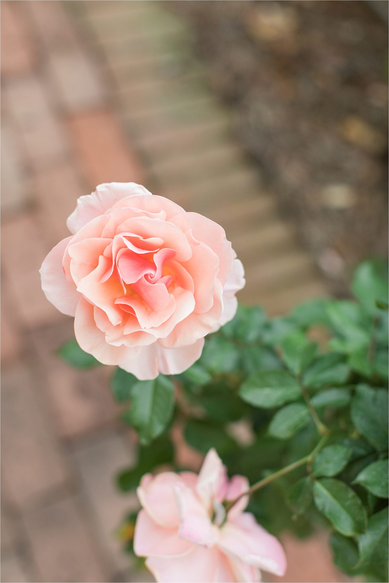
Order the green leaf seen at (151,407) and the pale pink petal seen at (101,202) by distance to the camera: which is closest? In the comparison between the green leaf seen at (151,407) and the pale pink petal seen at (101,202), the closer to the camera is the pale pink petal.
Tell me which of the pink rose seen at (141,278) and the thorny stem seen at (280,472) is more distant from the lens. Seen from the camera, of the pink rose seen at (141,278) and the thorny stem seen at (280,472) the further one is the thorny stem.
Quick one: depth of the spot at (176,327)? The spot at (176,327) appears at a camera distance of 341 mm.
